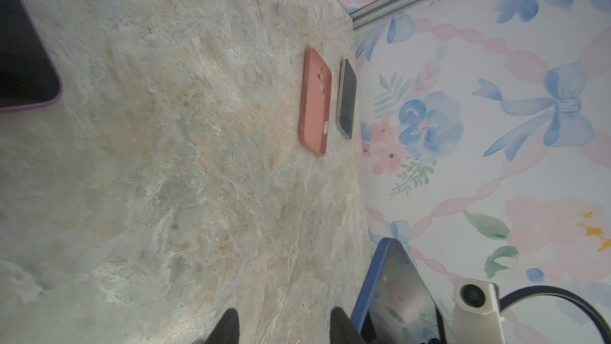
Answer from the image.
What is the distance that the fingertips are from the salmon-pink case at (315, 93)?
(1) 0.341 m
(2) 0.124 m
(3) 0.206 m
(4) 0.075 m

(1) 0.341 m

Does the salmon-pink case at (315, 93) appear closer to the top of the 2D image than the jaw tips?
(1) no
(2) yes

(2) yes

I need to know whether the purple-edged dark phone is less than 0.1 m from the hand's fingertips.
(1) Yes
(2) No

(2) No

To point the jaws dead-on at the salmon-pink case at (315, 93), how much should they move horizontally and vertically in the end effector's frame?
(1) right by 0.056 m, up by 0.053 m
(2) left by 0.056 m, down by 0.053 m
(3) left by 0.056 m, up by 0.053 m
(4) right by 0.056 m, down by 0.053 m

(1) right by 0.056 m, up by 0.053 m

